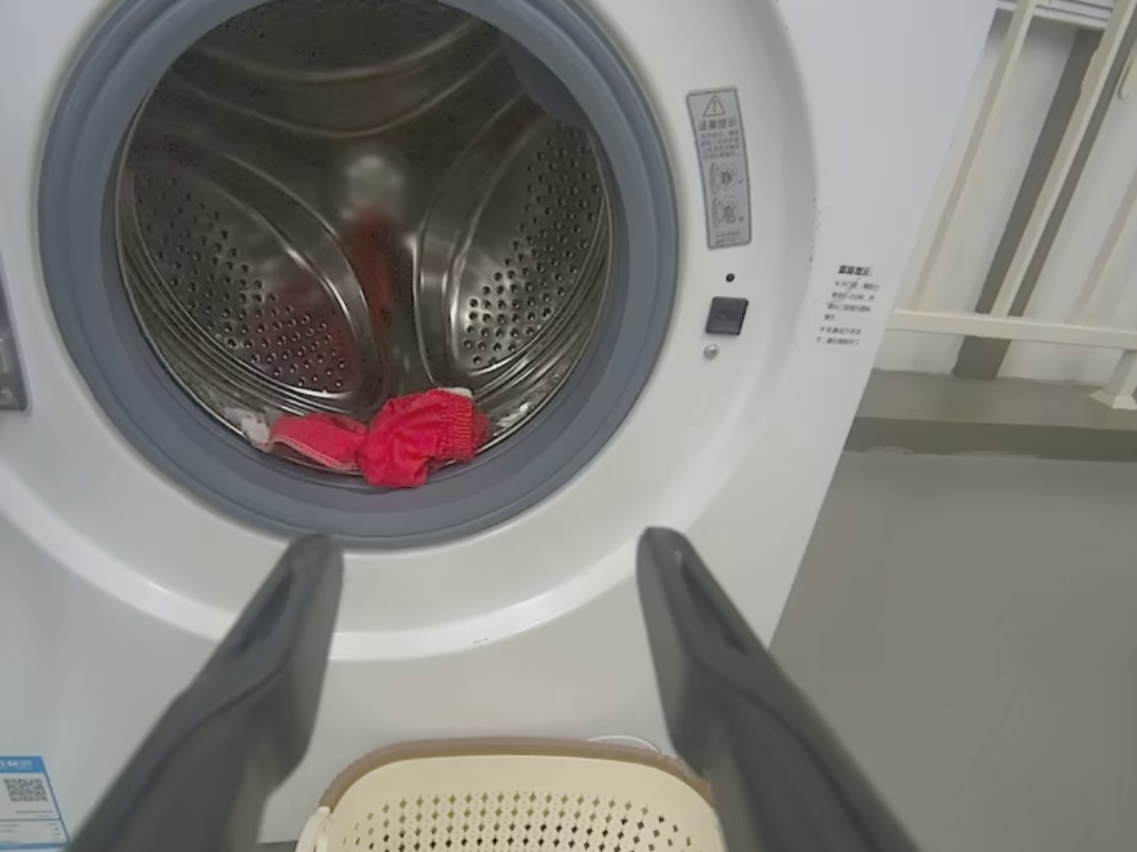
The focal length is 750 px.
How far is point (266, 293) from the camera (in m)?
0.76
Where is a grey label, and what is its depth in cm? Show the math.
Location: (715, 105)
Edges: (711, 89), (733, 246)
Apparent size = √((733 - 711)² + (246 - 89)²) = 159 px
Actual size ≈ 8.3 cm
Distance from the camera = focal length · actual size / apparent size = 750 · 8.3 / 159 = 39.2 cm
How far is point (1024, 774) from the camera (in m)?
0.79
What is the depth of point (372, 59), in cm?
63.8
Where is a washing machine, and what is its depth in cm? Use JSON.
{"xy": [26, 189], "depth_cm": 36.1}
